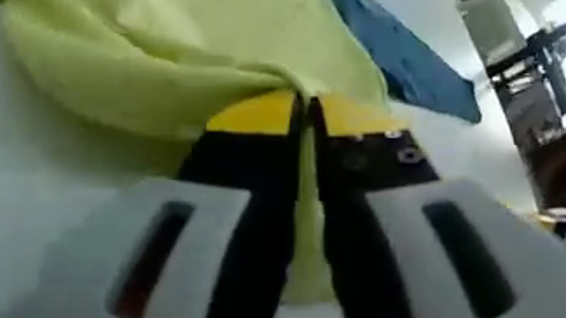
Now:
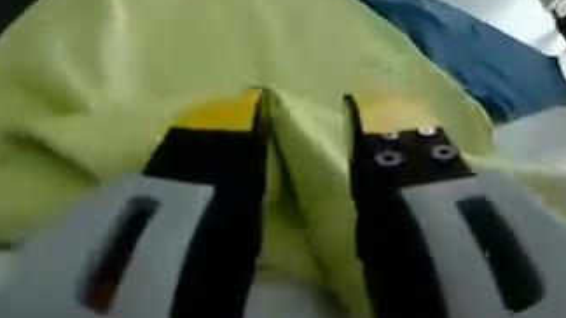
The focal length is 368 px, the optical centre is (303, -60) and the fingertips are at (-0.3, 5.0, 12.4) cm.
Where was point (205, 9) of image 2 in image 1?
out of view
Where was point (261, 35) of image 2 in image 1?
out of view
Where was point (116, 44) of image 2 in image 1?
out of view
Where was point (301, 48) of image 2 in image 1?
out of view
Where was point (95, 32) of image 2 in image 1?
out of view
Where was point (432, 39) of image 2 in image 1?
[353, 14]
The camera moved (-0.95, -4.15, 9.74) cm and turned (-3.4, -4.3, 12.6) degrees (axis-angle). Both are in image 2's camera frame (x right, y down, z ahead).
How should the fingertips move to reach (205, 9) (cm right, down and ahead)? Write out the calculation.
Same point in image 1: out of view, so can't triangulate
Estimated depth ≈ 18.3 cm
Right of the camera ≈ -5.1 cm
Down from the camera ≈ 3.6 cm
From the fingertips = (right, down, depth) - fingertips = (-5.1, 3.6, 18.3) - (-0.3, 5.0, 12.4) = (-4.8, -1.4, 5.9) cm
Between the fingers? no
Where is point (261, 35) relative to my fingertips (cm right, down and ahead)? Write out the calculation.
Same point in image 1: out of view, so can't triangulate
Estimated depth ≈ 19.2 cm
Right of the camera ≈ -2.3 cm
Down from the camera ≈ 5.1 cm
From the fingertips = (right, down, depth) - fingertips = (-2.3, 5.1, 19.2) - (-0.3, 5.0, 12.4) = (-2.0, 0.1, 6.8) cm
Between the fingers? no
